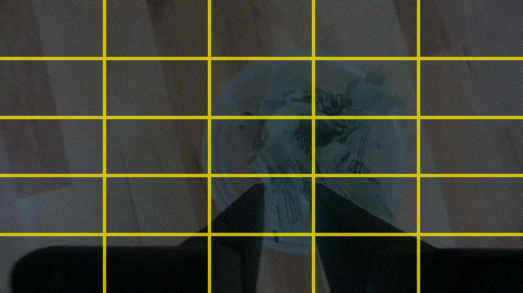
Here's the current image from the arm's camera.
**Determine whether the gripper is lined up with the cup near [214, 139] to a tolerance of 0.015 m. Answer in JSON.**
{"answer": false}

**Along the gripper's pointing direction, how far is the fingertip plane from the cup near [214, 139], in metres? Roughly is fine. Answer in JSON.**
{"answer_m": 0.04}

